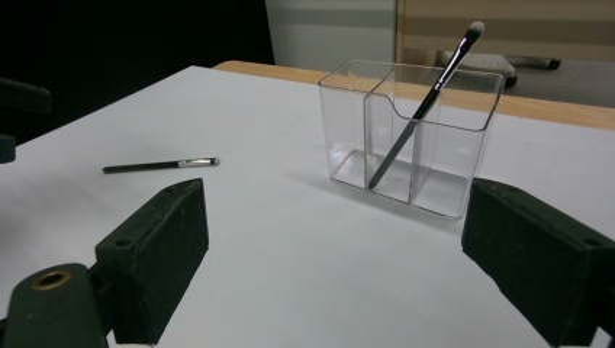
I want to know how far the surface at [609, 99] is from the organiser located at [451, 174]. I need it in cm. Just the number. -> 174.8
Tell me the distance from the viewpoint to the organiser located at [451, 174]. I need it in cm. Just the number. -> 23.3
does the surface at [319, 254] exceed 50 centimeters in distance from the camera
Write 1 for yes and 0 for no. -> 0
Give me the range from the camera to the surface at [112, 200]. I need it in cm. Just the number. -> 33.7
How far is the surface at [609, 99] from me, looking through this camera in cm? Just the number. -> 140.7
Checking: how far is the surface at [492, 84] from my camera right now in cm? Just the number. -> 23.4
